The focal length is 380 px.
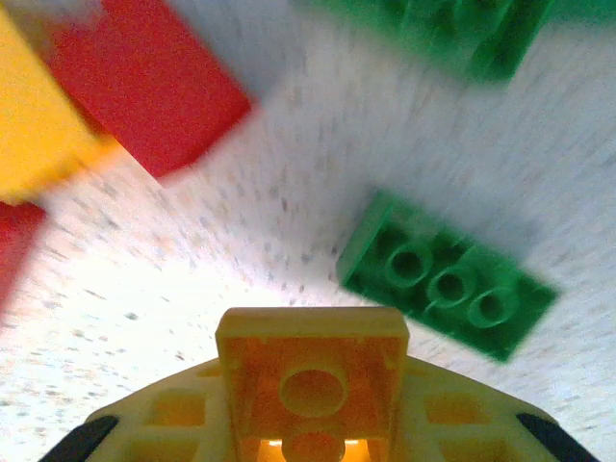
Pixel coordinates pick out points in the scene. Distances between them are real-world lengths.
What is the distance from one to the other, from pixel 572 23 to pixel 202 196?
0.415 ft

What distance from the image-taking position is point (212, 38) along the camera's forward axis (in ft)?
0.374

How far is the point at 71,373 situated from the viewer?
0.491 ft

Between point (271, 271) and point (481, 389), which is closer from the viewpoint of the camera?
point (481, 389)

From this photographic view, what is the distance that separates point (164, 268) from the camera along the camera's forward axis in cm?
13.6

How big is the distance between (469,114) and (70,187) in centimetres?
13.5

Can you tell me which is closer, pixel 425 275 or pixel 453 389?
pixel 453 389

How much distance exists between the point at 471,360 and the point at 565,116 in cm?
9.5

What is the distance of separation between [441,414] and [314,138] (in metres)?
0.087

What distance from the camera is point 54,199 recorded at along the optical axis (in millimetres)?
128

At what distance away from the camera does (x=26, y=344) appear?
14.5 centimetres

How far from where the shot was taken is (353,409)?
0.069 m

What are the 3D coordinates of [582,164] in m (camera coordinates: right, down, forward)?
(0.093, -0.024, 0.127)

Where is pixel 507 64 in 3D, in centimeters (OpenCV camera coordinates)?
(5.1, -4.4, 9.6)

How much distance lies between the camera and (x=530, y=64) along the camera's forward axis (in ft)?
0.385

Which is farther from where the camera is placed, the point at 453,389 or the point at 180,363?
the point at 180,363

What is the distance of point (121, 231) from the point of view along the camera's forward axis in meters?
0.132

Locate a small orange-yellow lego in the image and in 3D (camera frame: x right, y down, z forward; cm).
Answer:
(310, 375), at (0.0, 2.5, 6.7)
